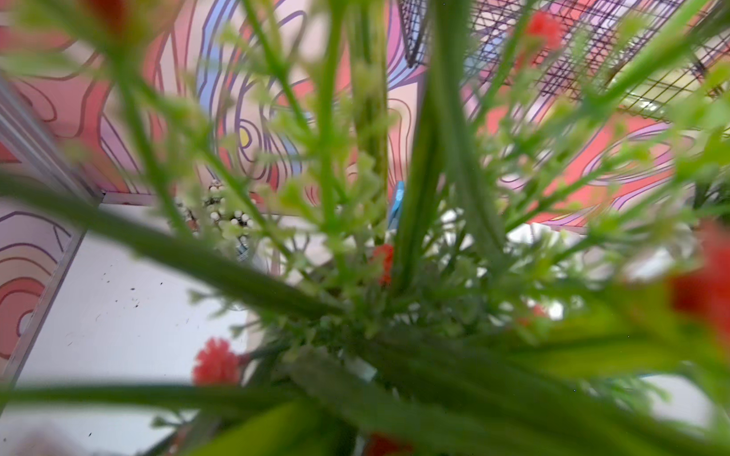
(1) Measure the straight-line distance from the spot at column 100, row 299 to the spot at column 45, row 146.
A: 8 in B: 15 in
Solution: A
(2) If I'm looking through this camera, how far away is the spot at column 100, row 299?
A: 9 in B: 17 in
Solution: B
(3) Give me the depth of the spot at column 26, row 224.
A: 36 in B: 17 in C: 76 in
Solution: B
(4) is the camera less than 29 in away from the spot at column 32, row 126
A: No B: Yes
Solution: B
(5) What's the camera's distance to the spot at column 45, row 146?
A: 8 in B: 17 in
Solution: B
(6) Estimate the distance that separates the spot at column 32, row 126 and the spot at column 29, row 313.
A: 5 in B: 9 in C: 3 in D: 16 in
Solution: B
